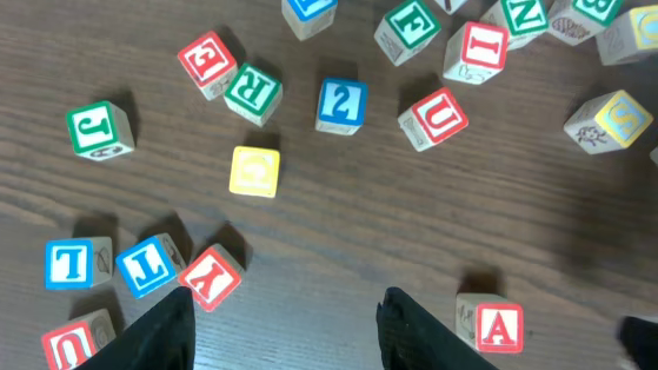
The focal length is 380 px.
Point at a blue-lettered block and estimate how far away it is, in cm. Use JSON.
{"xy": [343, 99], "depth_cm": 25.5}
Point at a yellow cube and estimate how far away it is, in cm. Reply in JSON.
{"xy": [253, 179], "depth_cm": 24.8}
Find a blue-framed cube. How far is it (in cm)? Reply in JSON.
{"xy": [78, 257], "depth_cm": 24.2}
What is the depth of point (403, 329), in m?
0.078
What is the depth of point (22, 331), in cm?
26.7
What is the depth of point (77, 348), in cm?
23.7
